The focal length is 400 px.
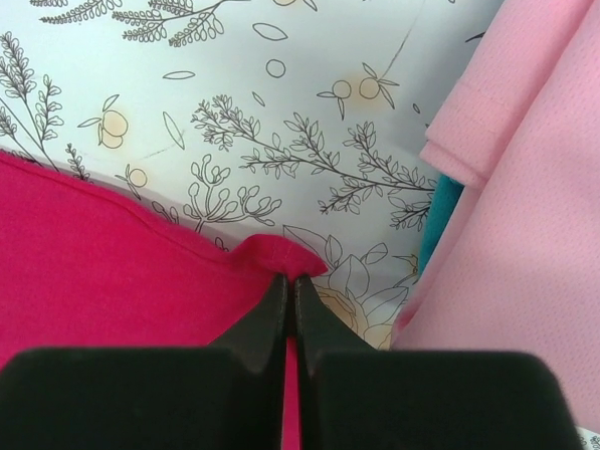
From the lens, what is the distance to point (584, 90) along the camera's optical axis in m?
0.09

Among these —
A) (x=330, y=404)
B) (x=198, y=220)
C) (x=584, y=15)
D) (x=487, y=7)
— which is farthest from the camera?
(x=198, y=220)

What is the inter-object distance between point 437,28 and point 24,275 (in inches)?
7.15

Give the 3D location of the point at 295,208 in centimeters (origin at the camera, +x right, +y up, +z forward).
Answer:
(-0.2, 0.6, 14.5)

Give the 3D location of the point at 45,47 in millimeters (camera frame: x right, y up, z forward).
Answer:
(-88, 61, 134)

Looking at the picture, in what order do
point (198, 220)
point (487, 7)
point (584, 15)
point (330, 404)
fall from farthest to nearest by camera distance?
point (198, 220) > point (487, 7) > point (584, 15) > point (330, 404)

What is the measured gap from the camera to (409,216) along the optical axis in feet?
0.47

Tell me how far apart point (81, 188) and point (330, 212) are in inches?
3.67

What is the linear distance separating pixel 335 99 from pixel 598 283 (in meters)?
0.09

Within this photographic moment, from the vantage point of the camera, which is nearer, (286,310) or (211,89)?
(286,310)

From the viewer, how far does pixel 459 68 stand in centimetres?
12.7

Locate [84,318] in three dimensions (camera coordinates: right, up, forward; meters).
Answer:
(-0.090, -0.039, 0.163)

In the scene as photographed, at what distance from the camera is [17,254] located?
0.519ft

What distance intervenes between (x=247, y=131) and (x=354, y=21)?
4.9 centimetres

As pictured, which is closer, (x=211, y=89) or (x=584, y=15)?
(x=584, y=15)

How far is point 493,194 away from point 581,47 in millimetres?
38

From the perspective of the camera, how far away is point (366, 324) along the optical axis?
157 mm

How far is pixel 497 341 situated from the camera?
109 millimetres

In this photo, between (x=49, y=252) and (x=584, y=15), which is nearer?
(x=584, y=15)

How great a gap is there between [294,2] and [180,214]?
83mm

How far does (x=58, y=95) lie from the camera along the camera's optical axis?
0.14 metres

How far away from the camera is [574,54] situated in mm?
91

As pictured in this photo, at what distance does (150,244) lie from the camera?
151mm
